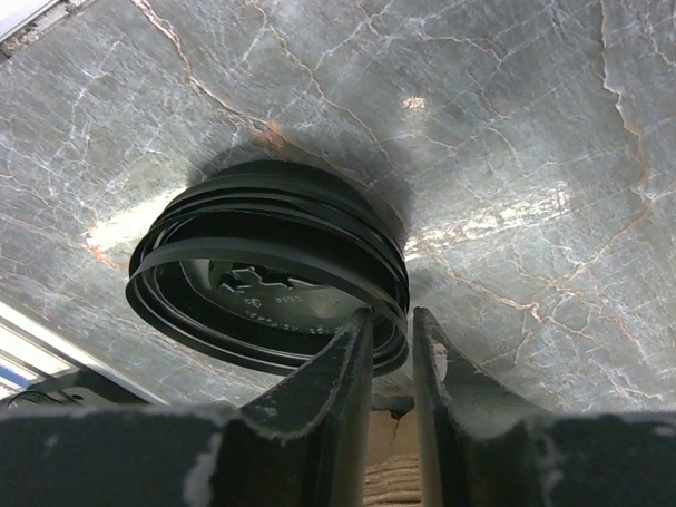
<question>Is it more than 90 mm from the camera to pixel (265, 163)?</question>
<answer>yes</answer>
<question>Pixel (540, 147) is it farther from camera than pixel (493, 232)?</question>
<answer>no</answer>
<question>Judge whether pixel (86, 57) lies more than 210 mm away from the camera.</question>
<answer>no</answer>
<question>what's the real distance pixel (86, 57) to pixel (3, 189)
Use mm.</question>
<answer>75 mm</answer>
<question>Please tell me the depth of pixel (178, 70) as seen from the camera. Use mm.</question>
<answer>144 mm</answer>
